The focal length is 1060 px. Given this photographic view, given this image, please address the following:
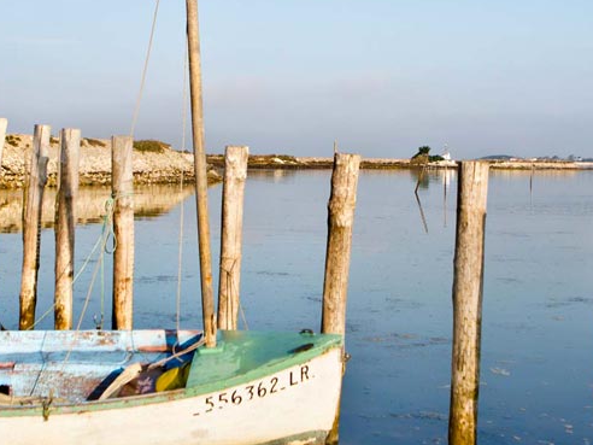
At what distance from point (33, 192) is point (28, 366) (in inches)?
126

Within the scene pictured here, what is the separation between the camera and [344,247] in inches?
343

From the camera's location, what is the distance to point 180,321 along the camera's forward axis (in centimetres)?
1342

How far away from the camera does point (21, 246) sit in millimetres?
21299

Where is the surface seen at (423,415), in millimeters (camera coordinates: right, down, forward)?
(1115, 1692, 9303)

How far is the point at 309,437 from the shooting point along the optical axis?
802 centimetres

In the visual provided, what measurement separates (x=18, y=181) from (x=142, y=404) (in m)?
40.1

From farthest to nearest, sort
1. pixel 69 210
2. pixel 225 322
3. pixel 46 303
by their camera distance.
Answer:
pixel 46 303 > pixel 69 210 > pixel 225 322

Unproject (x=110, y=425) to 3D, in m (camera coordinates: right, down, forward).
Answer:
(-1.33, 1.44, 7.56)

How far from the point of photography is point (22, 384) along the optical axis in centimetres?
874

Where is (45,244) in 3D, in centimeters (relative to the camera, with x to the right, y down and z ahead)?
(-554, 48, 2346)

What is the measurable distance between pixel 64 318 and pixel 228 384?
386 centimetres

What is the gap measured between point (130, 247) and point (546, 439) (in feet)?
15.0

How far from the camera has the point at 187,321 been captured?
13.1 m

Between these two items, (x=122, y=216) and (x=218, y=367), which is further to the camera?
(x=122, y=216)

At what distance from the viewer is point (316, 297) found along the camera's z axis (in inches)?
596

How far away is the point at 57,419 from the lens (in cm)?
750

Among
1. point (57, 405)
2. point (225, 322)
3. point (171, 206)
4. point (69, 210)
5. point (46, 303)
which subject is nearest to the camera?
point (57, 405)

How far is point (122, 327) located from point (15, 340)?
1.55 m

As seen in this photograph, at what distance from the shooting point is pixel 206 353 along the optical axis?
27.7ft

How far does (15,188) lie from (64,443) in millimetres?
38780

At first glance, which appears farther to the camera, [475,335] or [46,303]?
[46,303]

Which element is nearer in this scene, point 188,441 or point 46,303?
point 188,441
